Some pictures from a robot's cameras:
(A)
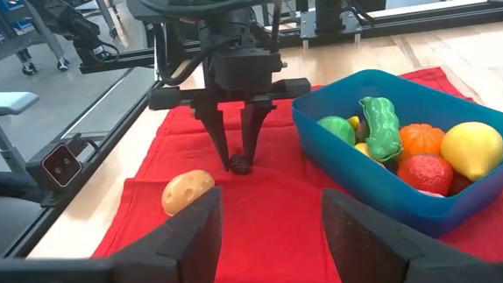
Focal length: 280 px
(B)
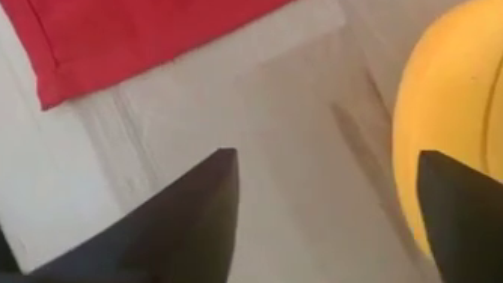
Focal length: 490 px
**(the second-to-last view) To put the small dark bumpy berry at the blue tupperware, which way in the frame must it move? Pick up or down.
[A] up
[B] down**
B

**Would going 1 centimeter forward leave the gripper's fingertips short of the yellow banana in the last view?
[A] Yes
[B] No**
A

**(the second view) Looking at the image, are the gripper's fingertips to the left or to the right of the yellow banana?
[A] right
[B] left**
B

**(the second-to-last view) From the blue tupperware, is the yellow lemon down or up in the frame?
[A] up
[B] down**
A

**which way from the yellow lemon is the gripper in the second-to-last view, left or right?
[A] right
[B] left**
B

